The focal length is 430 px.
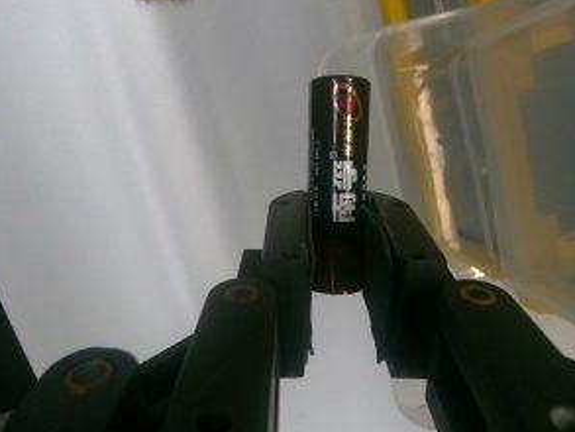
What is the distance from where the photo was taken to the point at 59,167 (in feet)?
0.959

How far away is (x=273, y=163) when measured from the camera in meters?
0.308

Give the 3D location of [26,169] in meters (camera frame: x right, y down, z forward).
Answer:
(-0.174, -0.031, 0.290)

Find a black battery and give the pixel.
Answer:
[338,160]

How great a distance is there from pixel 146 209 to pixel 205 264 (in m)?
0.057

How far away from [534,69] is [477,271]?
122 mm

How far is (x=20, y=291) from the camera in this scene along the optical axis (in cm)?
30.3

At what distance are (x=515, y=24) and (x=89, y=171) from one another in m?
0.265

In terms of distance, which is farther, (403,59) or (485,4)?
(403,59)

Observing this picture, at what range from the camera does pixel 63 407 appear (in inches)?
2.06

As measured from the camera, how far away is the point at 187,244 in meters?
0.311

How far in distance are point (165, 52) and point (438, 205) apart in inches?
8.43

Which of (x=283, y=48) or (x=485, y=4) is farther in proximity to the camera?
(x=283, y=48)

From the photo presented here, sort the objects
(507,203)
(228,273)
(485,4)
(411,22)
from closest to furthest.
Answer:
1. (485,4)
2. (507,203)
3. (411,22)
4. (228,273)

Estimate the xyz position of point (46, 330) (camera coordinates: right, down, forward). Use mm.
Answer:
(-173, 83, 310)

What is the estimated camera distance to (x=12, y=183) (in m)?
0.290

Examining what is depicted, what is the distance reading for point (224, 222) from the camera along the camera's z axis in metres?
0.311

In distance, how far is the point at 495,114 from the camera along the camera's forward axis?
0.647 feet
